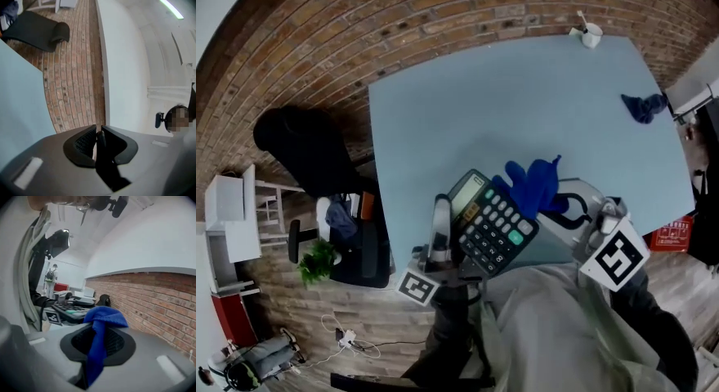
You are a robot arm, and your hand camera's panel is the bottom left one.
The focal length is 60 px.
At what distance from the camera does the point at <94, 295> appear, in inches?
Approx. 73.4 inches.

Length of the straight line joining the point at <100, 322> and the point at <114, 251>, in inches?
Approx. 50.9 inches.

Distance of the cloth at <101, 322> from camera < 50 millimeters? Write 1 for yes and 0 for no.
0

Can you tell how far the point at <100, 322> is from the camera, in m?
Approx. 0.093 meters.

